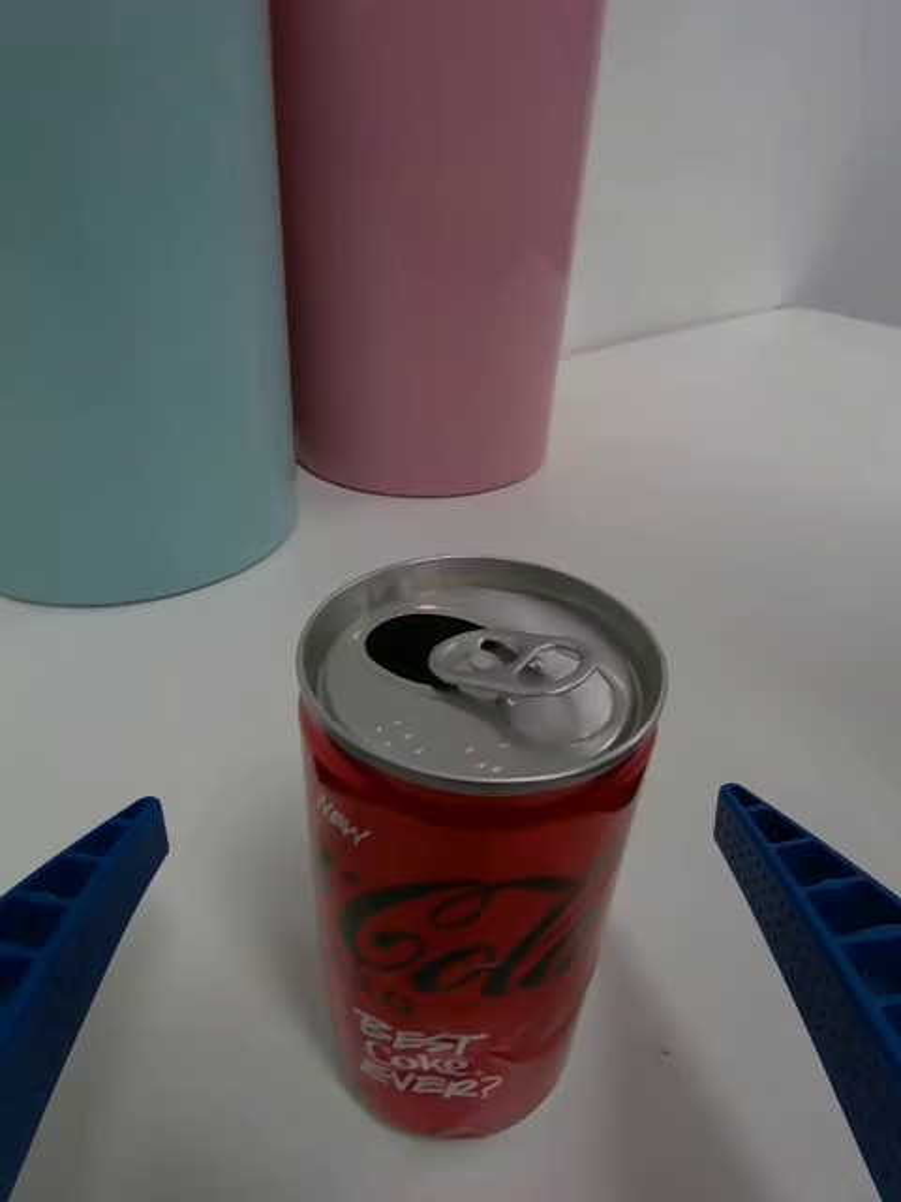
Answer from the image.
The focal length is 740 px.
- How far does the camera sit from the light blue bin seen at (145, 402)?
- Approx. 25.2 cm
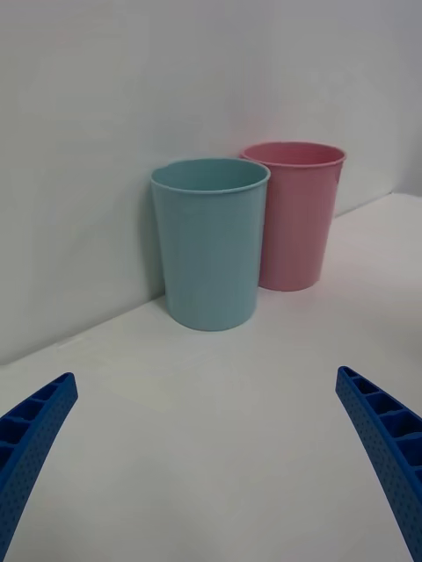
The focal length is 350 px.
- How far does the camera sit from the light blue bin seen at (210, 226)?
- Approx. 43.1 cm
